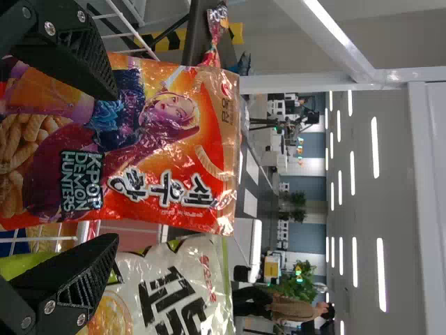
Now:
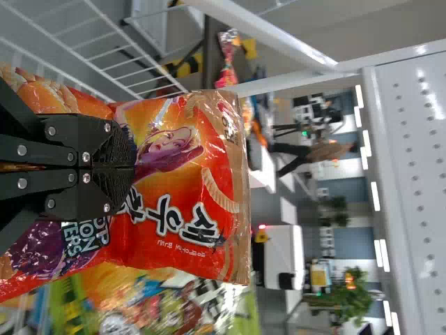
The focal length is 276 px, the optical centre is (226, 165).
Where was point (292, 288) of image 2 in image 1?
[247, 281]
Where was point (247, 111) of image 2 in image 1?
hidden
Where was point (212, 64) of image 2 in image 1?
[196, 44]
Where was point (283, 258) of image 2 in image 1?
[242, 251]
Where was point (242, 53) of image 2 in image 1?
[229, 37]
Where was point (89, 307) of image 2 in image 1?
out of view
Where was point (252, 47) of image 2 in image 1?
[240, 32]
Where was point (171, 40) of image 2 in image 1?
[151, 9]
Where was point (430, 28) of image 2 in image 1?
[414, 44]
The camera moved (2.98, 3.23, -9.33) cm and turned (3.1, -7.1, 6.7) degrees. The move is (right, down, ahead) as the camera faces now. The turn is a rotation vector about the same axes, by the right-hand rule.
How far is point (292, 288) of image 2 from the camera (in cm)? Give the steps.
In image 1: (247, 281)
Lens distortion: small
Without the rotation = (247, 281) rotated by (-3.1, 7.1, -6.7) degrees = (298, 296)
Shift in y = 296 - 288 = 8 px, too small to triangulate
Depth ~ 304.9 cm
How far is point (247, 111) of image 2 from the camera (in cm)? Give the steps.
In image 1: hidden, so can't triangulate
Depth ~ 147.1 cm
